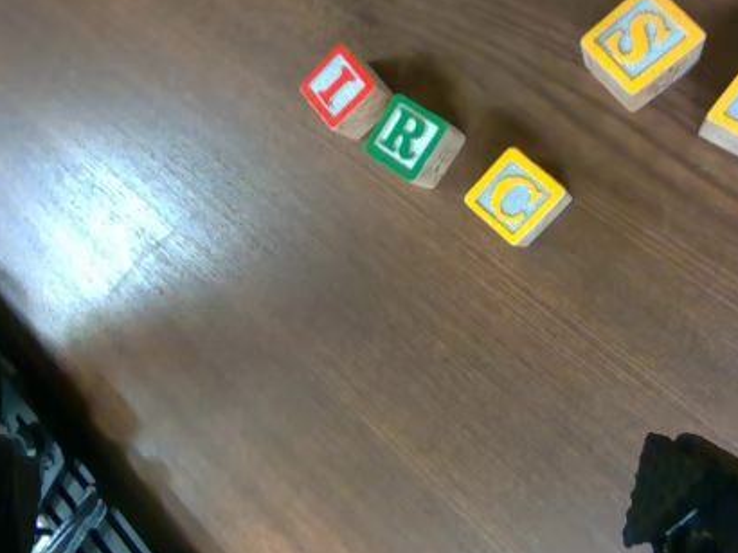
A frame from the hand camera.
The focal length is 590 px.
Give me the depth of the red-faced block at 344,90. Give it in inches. 10.9 in
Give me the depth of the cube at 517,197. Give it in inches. 9.4 in
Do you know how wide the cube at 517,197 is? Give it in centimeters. 3.2 cm
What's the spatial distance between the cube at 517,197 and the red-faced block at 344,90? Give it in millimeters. 95 mm
